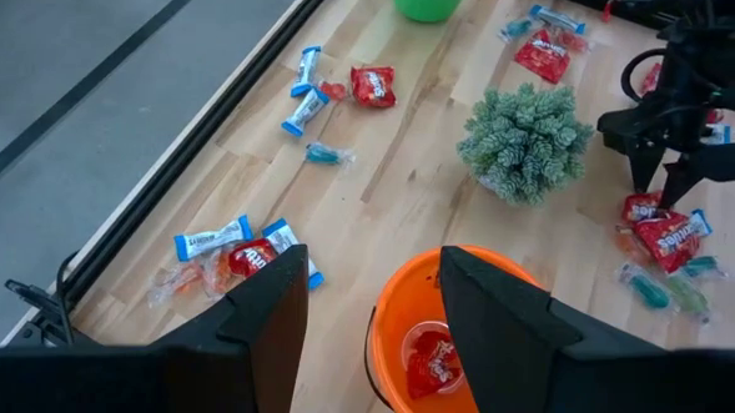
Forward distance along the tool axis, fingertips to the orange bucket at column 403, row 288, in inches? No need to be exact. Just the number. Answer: 9
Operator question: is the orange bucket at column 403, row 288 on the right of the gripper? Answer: yes
